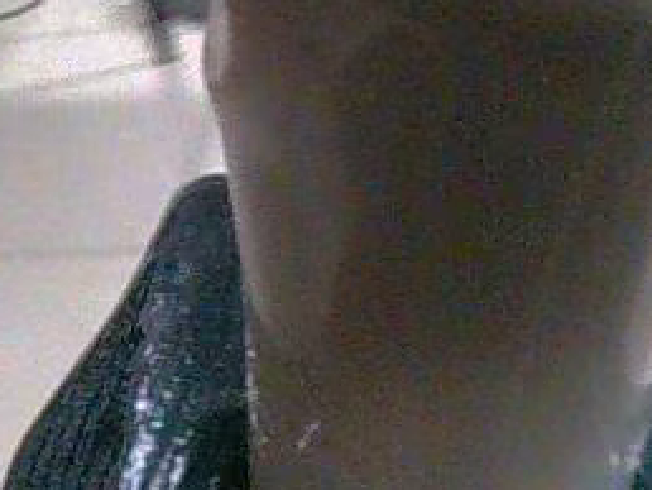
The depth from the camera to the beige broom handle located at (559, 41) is 55 mm.
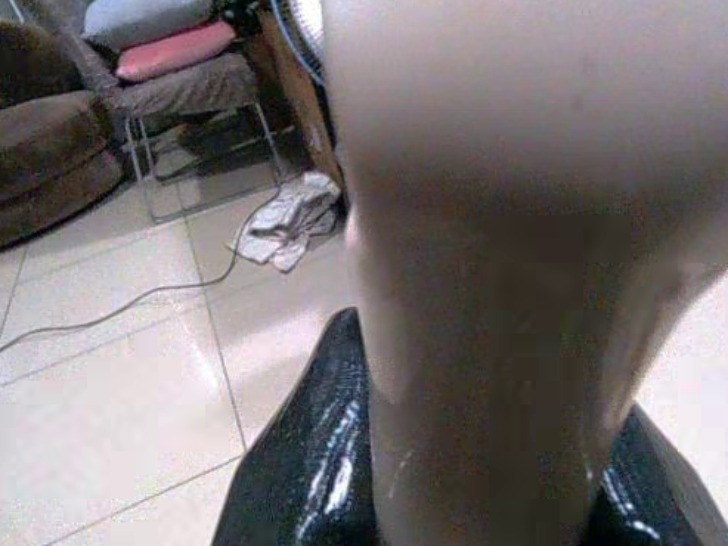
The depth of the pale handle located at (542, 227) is 55 mm.
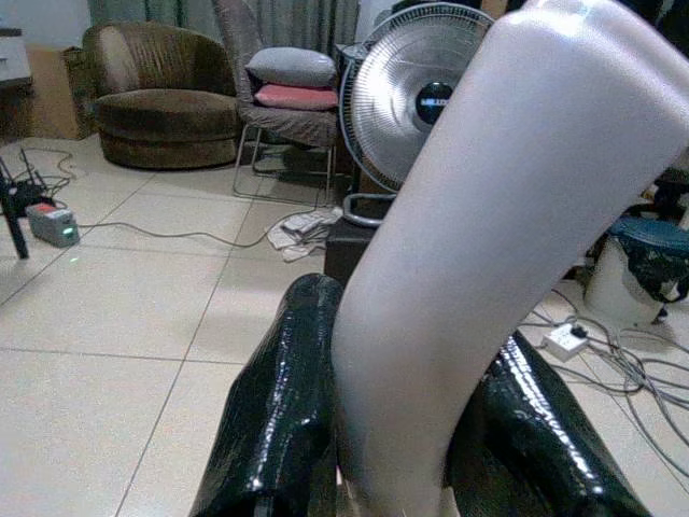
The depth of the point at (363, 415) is 63 mm.
